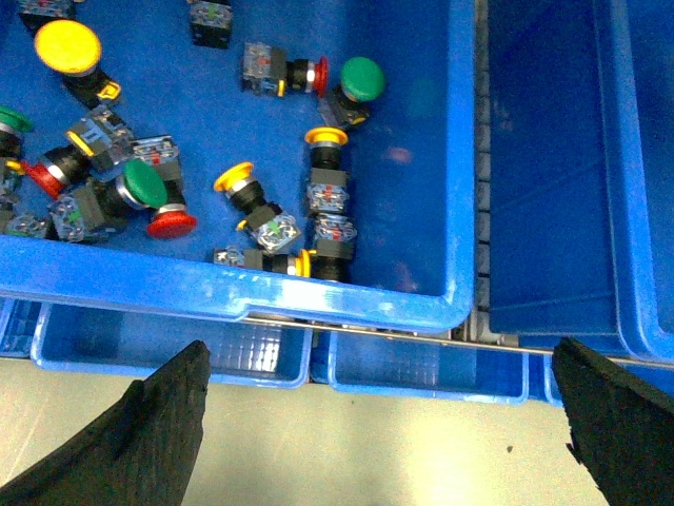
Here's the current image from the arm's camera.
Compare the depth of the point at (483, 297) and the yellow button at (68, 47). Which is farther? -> The more distant is the point at (483, 297).
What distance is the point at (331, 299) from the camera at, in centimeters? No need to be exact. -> 21 centimeters.
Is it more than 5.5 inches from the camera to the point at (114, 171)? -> Yes.
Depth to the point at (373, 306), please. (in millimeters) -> It's about 213 millimeters away.
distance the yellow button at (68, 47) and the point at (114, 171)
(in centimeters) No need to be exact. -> approx 9 centimeters
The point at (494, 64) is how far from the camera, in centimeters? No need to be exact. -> 47 centimeters, roughly.
